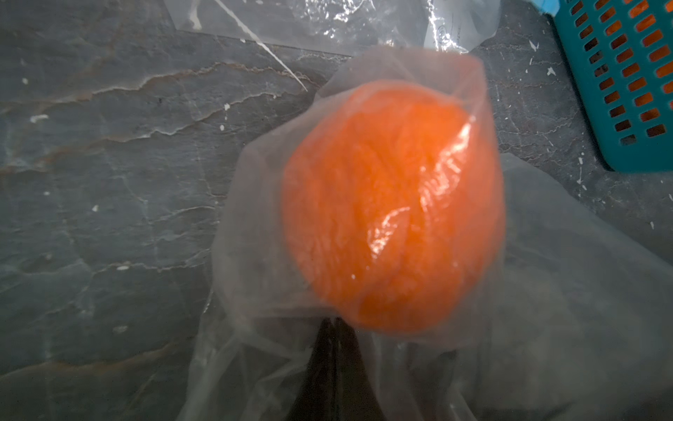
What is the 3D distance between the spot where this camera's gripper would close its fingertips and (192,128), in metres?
0.100

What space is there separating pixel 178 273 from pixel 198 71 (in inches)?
3.17

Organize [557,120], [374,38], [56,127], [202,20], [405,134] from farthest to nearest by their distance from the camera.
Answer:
[557,120] > [374,38] > [202,20] > [56,127] > [405,134]

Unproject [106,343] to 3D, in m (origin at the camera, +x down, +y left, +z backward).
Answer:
(0.044, 0.076, -0.077)

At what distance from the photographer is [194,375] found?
83 millimetres

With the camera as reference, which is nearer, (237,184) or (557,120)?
(237,184)

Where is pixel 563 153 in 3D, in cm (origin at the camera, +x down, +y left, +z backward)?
(-3.4, -16.9, -17.4)

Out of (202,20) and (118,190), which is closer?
(118,190)

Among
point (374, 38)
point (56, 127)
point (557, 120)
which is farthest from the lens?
point (557, 120)

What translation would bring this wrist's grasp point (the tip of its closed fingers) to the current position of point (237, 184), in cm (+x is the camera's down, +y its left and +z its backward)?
(-5.8, 4.1, -0.4)

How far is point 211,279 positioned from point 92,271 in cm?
3.7

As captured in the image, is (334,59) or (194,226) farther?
(334,59)

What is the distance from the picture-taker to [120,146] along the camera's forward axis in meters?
0.090

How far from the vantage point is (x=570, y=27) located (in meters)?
0.193

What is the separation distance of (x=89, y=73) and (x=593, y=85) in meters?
0.312

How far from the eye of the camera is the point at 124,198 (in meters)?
0.087

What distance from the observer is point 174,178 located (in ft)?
0.305

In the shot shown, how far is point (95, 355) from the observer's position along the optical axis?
0.076 metres

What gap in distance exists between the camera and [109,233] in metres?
0.083

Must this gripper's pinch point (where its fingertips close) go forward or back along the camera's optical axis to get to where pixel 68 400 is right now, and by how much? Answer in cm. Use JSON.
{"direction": "back", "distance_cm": 2.3}

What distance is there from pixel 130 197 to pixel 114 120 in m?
0.029

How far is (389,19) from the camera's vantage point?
0.137 m

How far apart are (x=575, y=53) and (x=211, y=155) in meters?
0.282

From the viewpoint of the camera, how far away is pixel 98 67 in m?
0.093

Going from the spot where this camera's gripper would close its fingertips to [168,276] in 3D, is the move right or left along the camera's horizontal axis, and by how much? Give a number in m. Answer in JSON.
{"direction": "left", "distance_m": 0.061}

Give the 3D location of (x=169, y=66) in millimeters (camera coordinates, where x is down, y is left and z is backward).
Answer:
(-55, 72, -101)

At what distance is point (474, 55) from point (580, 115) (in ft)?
0.372
